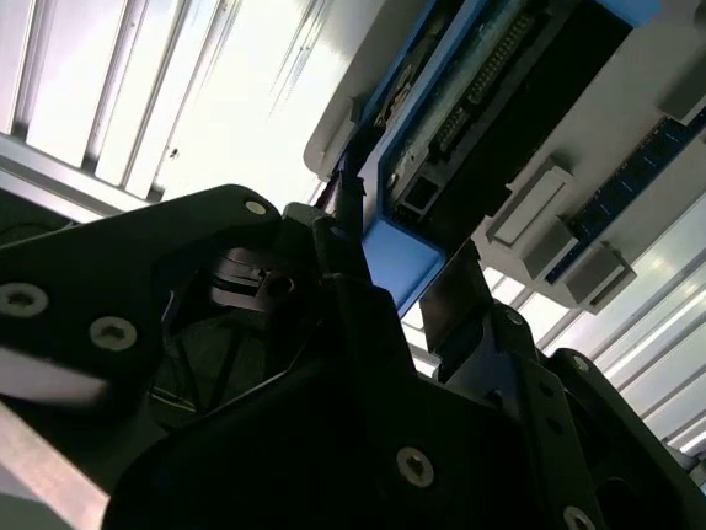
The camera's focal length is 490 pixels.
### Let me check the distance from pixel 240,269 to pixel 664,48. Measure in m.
Roughly 0.247 m

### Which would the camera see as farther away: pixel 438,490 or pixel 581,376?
Pixel 581,376

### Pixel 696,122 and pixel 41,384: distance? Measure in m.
Roughly 0.280 m

